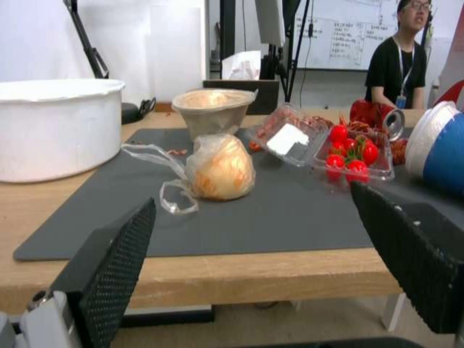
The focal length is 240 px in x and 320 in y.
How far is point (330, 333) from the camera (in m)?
1.062
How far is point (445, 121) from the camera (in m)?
0.308
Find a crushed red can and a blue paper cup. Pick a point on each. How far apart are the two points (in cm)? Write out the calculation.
Crushed red can: at (381, 116), depth ≈ 51.8 cm
Blue paper cup: at (435, 144), depth ≈ 30.7 cm
Difference in the image plane ≈ 9.3 cm
Depth difference = 51.8 − 30.7 = 21.1 cm
Total distance = √(difference in the image plane² + depth difference²) = √(9.3² + 21.1²) = 23.1 cm
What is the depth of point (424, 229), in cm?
7.7
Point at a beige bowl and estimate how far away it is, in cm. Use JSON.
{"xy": [210, 111], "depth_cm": 39.8}
